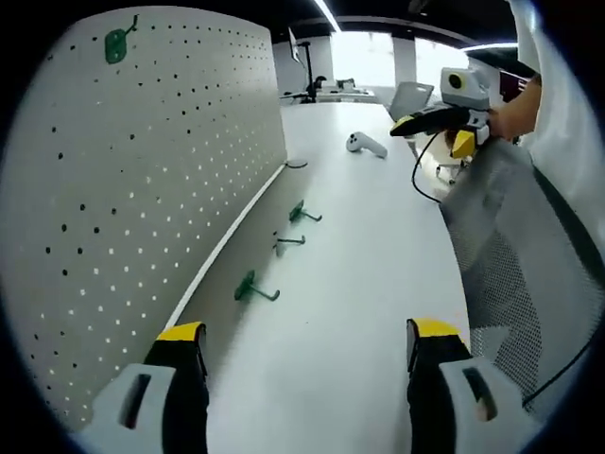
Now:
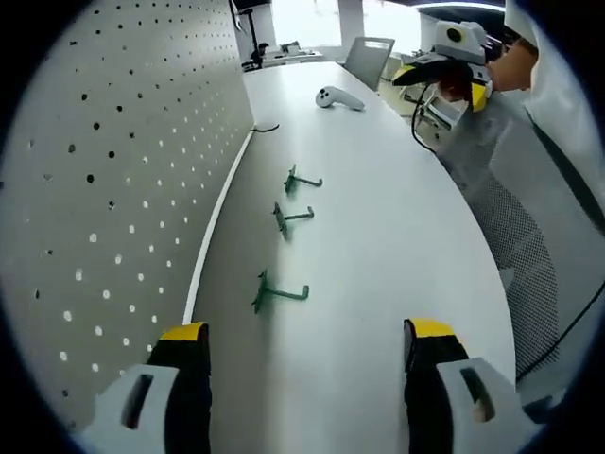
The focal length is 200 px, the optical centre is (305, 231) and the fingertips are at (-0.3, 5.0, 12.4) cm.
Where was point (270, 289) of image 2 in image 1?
[252, 287]
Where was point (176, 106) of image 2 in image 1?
[202, 131]
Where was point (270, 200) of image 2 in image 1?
[277, 225]
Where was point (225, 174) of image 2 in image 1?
[248, 198]
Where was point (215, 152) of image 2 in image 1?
[235, 176]
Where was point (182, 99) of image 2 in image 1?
[211, 125]
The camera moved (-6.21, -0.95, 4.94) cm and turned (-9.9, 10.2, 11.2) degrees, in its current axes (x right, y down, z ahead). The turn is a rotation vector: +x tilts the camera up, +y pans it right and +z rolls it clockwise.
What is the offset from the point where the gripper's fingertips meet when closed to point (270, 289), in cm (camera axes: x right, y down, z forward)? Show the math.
In image 1: (252, 287)
Lens distortion: small
Without the rotation = (252, 287) rotated by (9.9, -10.2, -11.2) degrees = (224, 266)
Shift in x = 224 − 270 = -46 px
Pixels from centre = 224 − 305 = -81 px
Depth = (focal length × move right − pixels from centre × move ahead) ÷ shift = (200 × (-6.21) − (-81) × 4.94) ÷ (-46) = (-1242 − (-400.14)) ÷ (-46) = -841.86 ÷ (-46) = 18.3 cm
Right of the camera ≈ -3.3 cm
Down from the camera ≈ 5.6 cm
Offset = (right, down, depth) − fingertips = (-3.3, 5.6, 18.3) − (-0.3, 5.0, 12.4) = (-3.0, 0.6, 5.9) cm
Between the fingers? no
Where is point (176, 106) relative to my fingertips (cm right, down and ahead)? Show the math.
In image 1: (202, 131)
Lens distortion: too large to triangulate
Depth by eye ≈ 14.0 cm
Right of the camera ≈ -12.9 cm
Down from the camera ≈ -12.5 cm
Offset = (right, down, depth) − fingertips = (-12.9, -12.5, 14.0) − (-0.3, 5.0, 12.4) = (-12.6, -17.5, 1.6) cm
Between the fingers? no
